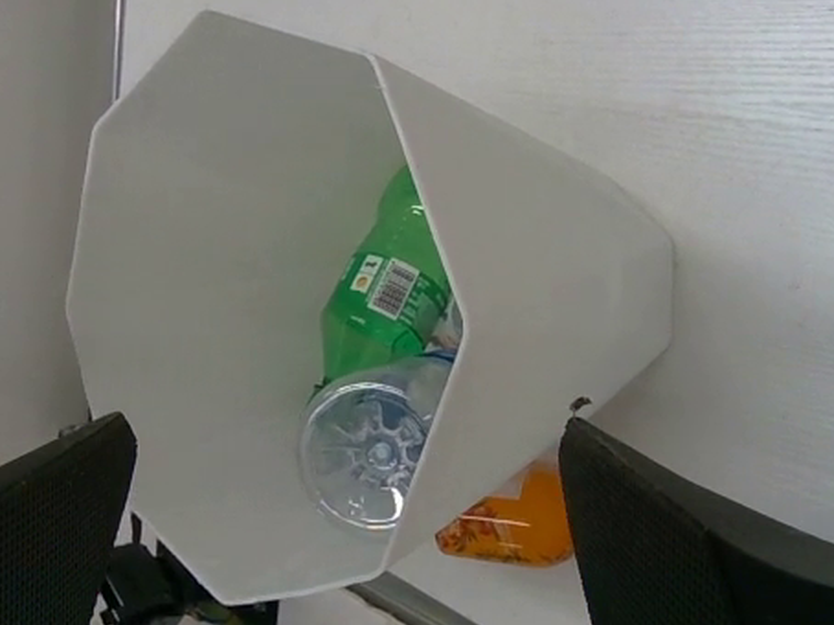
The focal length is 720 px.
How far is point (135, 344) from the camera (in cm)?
35.2
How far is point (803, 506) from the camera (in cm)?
40.2
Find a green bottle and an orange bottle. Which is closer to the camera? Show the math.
Green bottle: at (394, 293), depth ≈ 38.0 cm
Orange bottle: at (515, 526), depth ≈ 45.3 cm
Compare the depths: 38.0 < 45.3
Answer: green bottle
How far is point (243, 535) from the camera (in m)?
0.313
